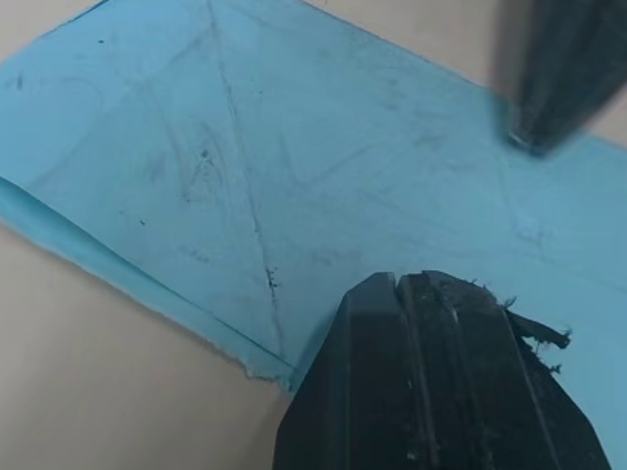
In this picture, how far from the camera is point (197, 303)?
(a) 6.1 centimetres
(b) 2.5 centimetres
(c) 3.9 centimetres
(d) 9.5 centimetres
d
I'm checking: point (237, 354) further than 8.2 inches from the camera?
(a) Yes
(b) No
b
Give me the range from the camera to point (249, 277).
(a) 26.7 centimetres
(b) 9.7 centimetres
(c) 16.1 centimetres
b
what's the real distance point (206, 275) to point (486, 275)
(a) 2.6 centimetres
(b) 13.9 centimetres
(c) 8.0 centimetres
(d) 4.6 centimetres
d
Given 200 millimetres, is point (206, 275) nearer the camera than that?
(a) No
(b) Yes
b
